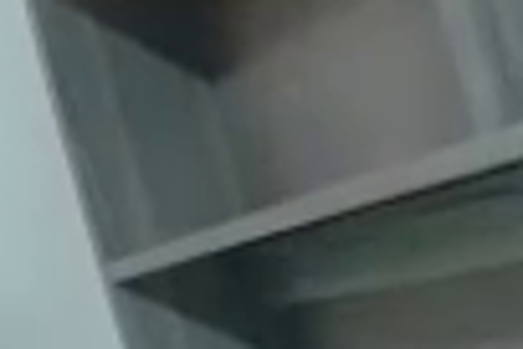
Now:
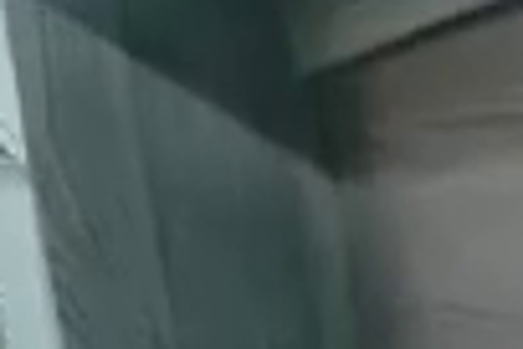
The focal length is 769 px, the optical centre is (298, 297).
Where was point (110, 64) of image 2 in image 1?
[173, 323]
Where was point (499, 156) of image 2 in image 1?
out of view
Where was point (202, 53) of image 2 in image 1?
[218, 308]
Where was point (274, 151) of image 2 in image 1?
out of view
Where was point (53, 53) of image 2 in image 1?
[143, 322]
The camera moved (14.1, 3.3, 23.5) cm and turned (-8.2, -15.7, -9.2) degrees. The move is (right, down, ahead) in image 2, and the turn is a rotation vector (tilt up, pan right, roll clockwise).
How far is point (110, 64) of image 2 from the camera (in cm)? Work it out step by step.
Match in image 1: (173, 323)
Lens distortion: too large to triangulate
Estimated depth ≈ 30.1 cm
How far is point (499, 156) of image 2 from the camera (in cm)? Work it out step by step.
Match in image 1: out of view, so can't triangulate
Estimated depth ≈ 24.4 cm
